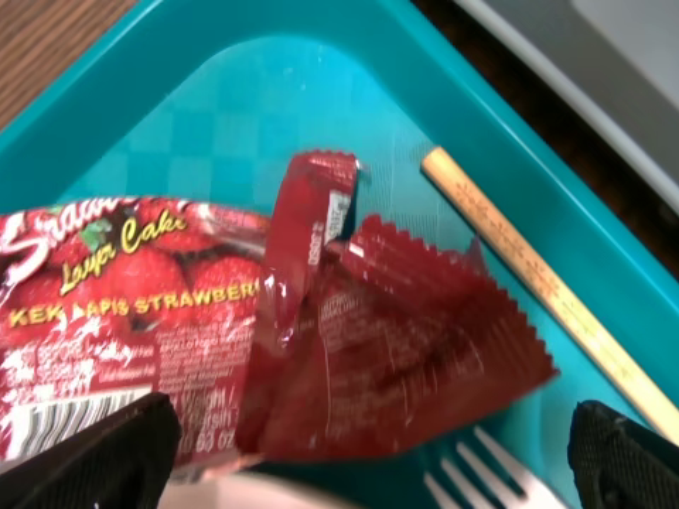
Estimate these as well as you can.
Which sideways direction is away from the teal serving tray near (218, 85) for the gripper, left or right? Format: JSON

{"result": "right"}

Picture-wise, does getting the teal serving tray near (218, 85) to the white plastic fork near (507, 460) require moving it down or up? Format: JSON

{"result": "down"}

In the wrist camera image, does the teal serving tray near (218, 85) need to be moved right or left to be at the white plastic fork near (507, 460)? Format: JSON

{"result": "right"}

